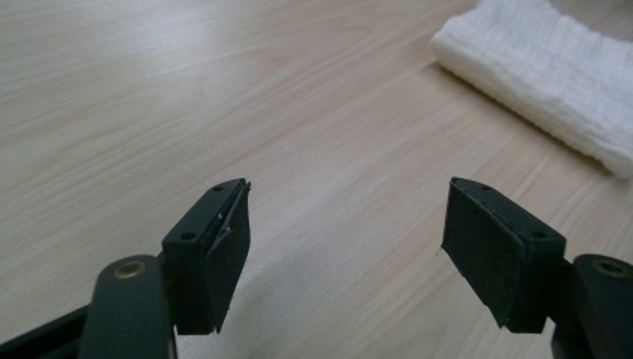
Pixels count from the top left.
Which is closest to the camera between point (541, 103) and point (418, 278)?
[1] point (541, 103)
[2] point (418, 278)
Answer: [2] point (418, 278)
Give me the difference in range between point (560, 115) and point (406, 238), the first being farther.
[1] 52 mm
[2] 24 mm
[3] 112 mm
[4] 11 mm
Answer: [1] 52 mm
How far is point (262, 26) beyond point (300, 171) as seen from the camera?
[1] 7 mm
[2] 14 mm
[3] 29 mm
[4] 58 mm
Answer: [4] 58 mm
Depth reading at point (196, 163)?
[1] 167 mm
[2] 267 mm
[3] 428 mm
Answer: [1] 167 mm
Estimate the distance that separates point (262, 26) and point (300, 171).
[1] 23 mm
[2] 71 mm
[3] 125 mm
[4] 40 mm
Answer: [3] 125 mm
